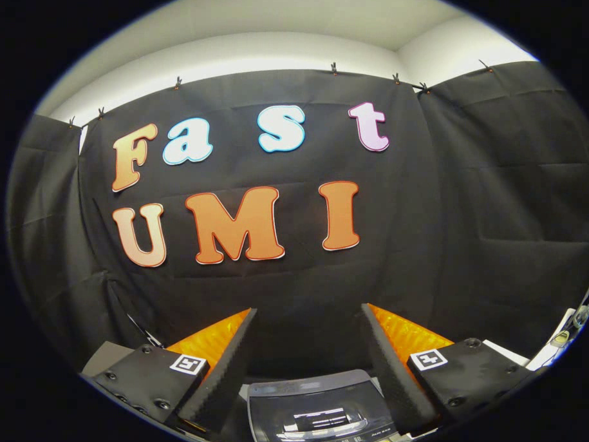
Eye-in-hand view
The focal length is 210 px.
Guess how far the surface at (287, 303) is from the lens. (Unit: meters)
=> 0.839 meters
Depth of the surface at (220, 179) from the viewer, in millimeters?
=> 764 millimeters
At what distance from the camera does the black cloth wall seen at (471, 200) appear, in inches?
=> 29.1 inches
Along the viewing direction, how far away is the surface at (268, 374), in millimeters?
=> 862 millimeters
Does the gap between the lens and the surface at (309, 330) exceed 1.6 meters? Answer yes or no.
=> no
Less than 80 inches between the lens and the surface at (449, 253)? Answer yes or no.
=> yes
